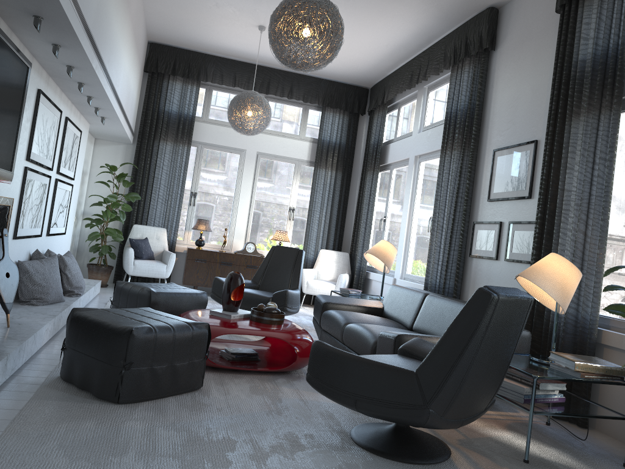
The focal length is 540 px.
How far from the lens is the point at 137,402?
265cm

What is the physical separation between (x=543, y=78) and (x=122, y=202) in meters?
4.92

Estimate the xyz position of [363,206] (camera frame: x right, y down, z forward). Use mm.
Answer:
(723, -95, 7668)

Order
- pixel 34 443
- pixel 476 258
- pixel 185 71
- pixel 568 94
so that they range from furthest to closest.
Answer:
pixel 185 71 > pixel 476 258 > pixel 568 94 > pixel 34 443

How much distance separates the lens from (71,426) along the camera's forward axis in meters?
2.25

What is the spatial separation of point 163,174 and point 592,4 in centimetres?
542

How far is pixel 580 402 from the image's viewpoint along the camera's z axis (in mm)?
2898

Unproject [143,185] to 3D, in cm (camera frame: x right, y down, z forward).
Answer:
(-226, -37, 726)

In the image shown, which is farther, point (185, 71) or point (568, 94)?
point (185, 71)

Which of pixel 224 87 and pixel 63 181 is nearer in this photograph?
pixel 63 181

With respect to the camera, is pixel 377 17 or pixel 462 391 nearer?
pixel 462 391

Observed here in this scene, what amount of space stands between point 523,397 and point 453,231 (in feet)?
8.39

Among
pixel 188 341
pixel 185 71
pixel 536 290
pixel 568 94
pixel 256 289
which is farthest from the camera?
pixel 185 71

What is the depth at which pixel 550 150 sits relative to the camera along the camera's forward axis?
3905mm

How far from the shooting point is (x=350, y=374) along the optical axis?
2.34 meters

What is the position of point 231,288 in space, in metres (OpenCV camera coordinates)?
(-0.57, 0.53, 3.78)

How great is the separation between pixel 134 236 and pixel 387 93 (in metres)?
3.82

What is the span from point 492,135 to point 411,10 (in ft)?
5.01

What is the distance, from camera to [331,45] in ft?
11.4

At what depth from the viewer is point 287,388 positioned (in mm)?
3237

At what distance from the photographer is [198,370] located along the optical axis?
9.71ft

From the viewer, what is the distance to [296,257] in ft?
18.2

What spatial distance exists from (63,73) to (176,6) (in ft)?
7.97
